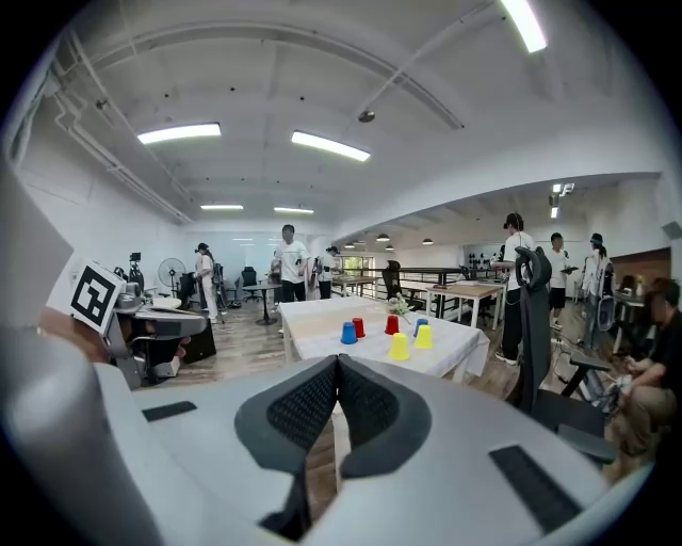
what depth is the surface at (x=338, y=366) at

0.3 ft

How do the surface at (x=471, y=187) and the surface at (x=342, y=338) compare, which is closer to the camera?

The surface at (x=342, y=338)

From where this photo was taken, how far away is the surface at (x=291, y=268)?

8.4 ft

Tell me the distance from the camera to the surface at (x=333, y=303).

4.4 ft

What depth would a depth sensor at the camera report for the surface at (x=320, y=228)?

18.4 ft

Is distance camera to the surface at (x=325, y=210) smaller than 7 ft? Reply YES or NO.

NO

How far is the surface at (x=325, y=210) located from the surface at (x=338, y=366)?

19.6 ft

